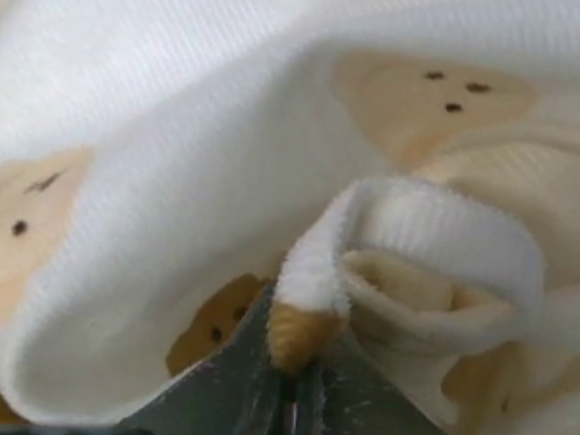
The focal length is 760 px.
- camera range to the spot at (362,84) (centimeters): 13
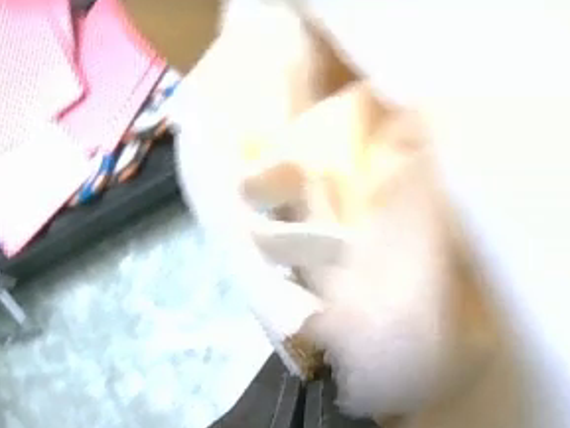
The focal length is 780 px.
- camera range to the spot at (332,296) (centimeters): 12
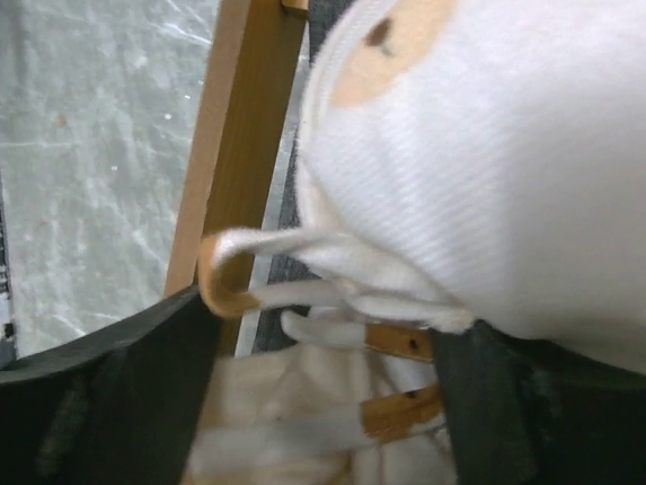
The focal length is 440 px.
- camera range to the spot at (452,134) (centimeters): 7
